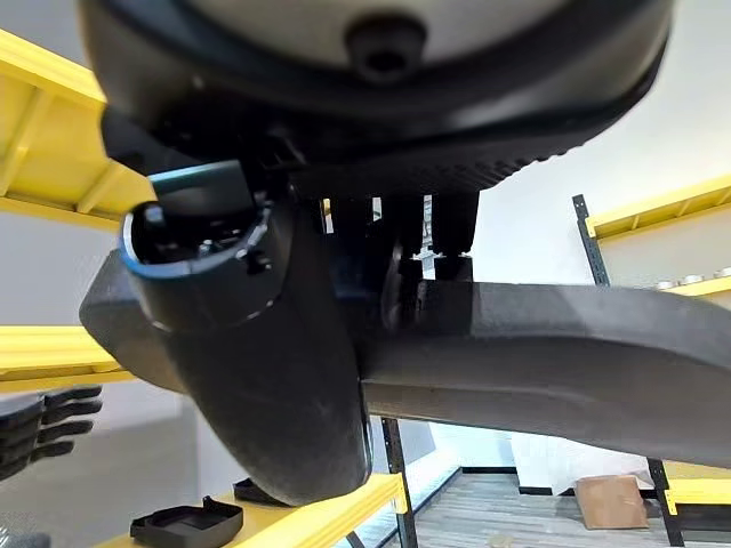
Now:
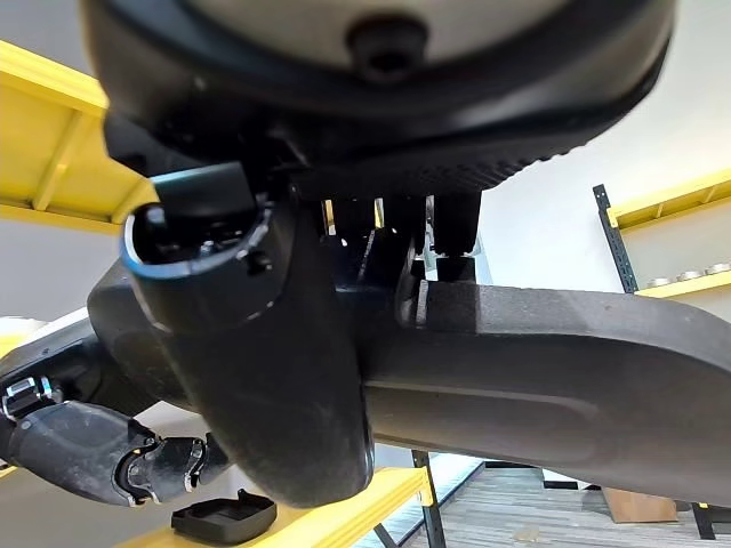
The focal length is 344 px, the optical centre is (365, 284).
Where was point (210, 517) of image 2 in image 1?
[172, 526]
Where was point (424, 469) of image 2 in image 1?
[399, 476]
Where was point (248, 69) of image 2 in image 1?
on the gripper
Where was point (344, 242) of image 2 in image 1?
hidden
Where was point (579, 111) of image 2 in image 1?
on the gripper
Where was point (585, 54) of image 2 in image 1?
on the gripper
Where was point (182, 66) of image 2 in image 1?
on the gripper
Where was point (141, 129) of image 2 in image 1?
on the gripper
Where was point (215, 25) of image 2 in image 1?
on the gripper
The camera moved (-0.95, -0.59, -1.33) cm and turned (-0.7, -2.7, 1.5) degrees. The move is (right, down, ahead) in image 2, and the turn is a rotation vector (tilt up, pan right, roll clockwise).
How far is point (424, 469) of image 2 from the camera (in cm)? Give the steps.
Same point in image 1: (399, 476)
Lens distortion: small
With the camera's turn undone = (399, 476) rotated by (0.7, 2.7, -1.5) degrees = (420, 471)
Parallax in x = 420 - 424 = -4 px, too small to triangulate
Depth ~ 85.4 cm
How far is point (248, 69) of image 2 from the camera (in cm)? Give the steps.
Same point in image 1: it moves with the camera, so can't triangulate
Depth ~ 4.7 cm
